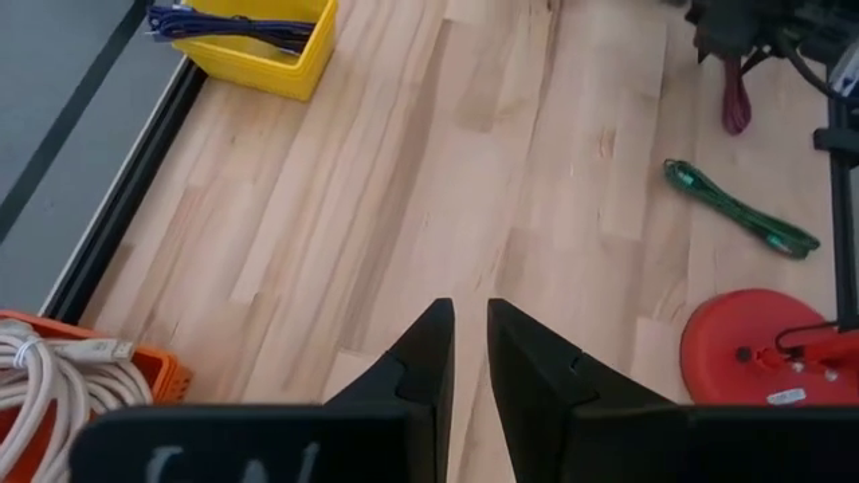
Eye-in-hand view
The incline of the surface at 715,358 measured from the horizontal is 10°.
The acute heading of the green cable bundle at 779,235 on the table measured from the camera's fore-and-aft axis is 55°.
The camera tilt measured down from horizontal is 70°.
